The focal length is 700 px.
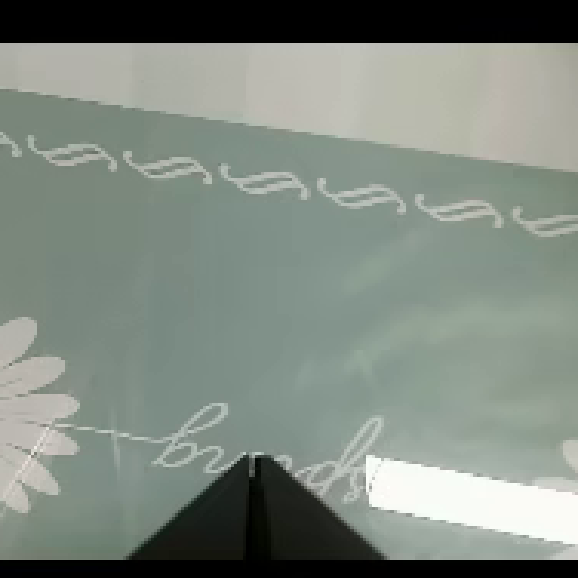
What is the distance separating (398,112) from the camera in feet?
0.87

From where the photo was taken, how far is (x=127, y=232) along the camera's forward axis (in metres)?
0.28

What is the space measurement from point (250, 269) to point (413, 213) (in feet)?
0.22

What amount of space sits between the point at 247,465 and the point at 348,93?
5.75 inches

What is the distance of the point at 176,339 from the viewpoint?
0.982 ft

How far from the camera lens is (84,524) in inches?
13.07

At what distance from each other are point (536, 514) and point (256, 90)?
0.741 feet

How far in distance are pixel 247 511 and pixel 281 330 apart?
0.463ft

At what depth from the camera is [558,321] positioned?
0.958 feet

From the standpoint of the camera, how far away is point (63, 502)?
32.8 centimetres

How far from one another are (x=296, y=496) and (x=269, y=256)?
0.14 m

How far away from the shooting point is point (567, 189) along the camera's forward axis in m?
0.27

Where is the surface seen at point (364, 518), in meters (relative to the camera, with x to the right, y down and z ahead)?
(0.036, 0.108, 0.328)

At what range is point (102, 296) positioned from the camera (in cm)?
29.4

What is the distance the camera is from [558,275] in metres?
0.28

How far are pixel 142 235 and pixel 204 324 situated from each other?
45 millimetres

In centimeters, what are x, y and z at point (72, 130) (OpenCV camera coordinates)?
(-8.3, -6.1, 27.0)

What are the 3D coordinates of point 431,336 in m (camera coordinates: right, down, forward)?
(0.059, 0.020, 0.296)
